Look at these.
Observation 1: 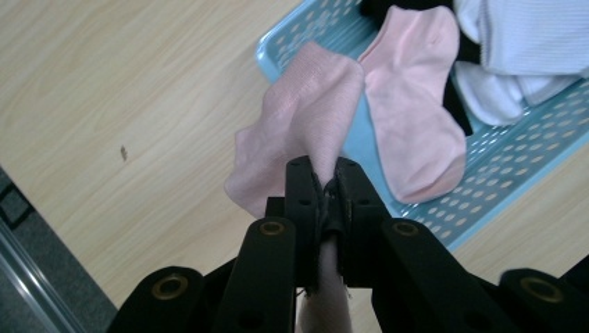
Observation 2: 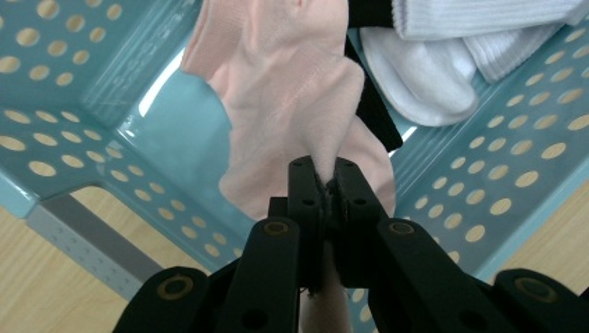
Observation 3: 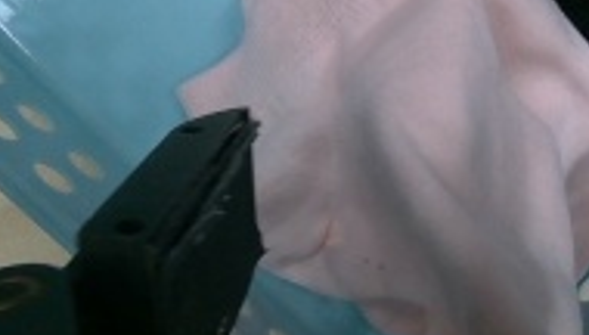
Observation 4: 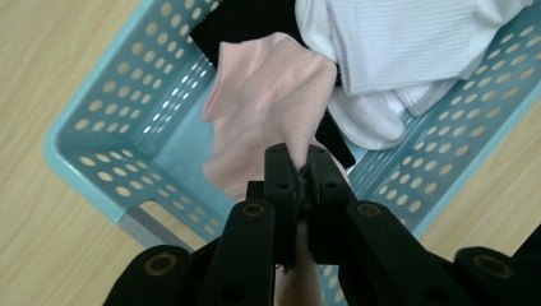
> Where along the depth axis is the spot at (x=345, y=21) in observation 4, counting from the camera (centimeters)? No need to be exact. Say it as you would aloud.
Twenty centimetres.
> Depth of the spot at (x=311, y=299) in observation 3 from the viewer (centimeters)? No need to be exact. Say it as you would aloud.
Eighteen centimetres.
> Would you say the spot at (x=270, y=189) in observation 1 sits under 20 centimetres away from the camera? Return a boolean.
True
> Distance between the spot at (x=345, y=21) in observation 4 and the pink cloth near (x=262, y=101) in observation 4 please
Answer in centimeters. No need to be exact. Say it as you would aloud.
Eleven centimetres.
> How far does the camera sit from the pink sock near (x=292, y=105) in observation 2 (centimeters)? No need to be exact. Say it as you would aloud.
Fifteen centimetres.
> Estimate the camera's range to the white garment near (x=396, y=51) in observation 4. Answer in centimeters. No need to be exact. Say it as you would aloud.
Twenty-one centimetres.
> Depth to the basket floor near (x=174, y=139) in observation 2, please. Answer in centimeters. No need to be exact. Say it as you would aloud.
Nineteen centimetres.
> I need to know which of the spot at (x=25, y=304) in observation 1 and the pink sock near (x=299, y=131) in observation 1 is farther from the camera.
The spot at (x=25, y=304) in observation 1.
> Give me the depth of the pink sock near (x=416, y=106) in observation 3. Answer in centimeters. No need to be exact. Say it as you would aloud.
Fourteen centimetres.
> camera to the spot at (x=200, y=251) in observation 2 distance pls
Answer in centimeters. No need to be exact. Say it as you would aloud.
Fifteen centimetres.
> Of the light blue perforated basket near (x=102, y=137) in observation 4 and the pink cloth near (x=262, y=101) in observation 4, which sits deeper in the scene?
The light blue perforated basket.
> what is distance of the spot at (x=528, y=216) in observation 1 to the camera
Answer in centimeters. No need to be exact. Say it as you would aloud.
Thirty centimetres.
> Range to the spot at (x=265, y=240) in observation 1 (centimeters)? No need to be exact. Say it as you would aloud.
Seven centimetres.
